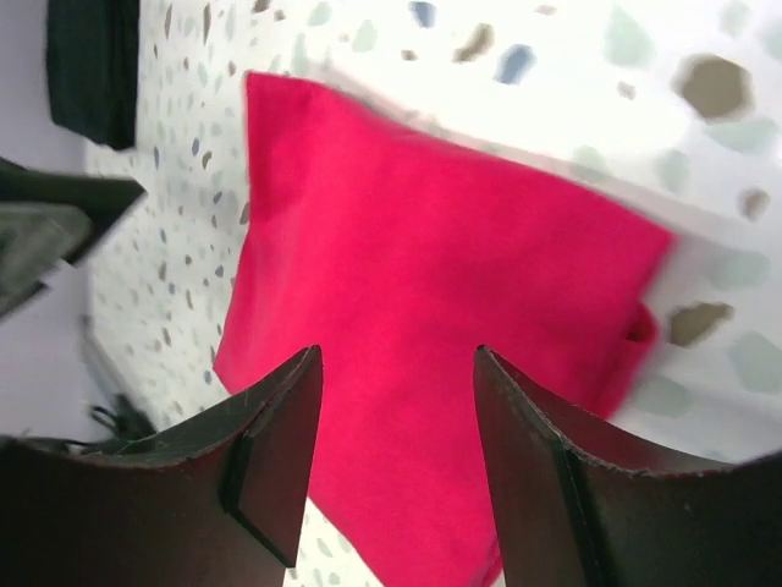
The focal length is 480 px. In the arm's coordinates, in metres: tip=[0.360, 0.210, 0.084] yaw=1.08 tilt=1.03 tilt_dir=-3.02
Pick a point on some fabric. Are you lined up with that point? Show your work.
Fabric: at (381, 257)
Where the gripper would land if lowered vertically: (479, 340)
Offset right in the picture ≈ -0.048 m
Offset up in the picture ≈ 0.031 m
Picture right, in the arm's axes = (cos(yaw), sin(yaw)) = (cos(1.08), sin(1.08)) = (0.471, 0.882)
Picture up, in the arm's axes = (-sin(yaw), cos(yaw)) = (-0.882, 0.471)
Move = offset right × picture right + offset up × picture up = -0.048 × (0.471, 0.882) + 0.031 × (-0.882, 0.471) = (-0.050, -0.028) m
Goal = tip + move = (0.360, 0.210) + (-0.050, -0.028) = (0.310, 0.182) m
Distance to move = √((-0.050)² + (-0.028)²) = 0.057 m
Lined up (within 0.02 m)? 0.057 ≥ 0.02, so no
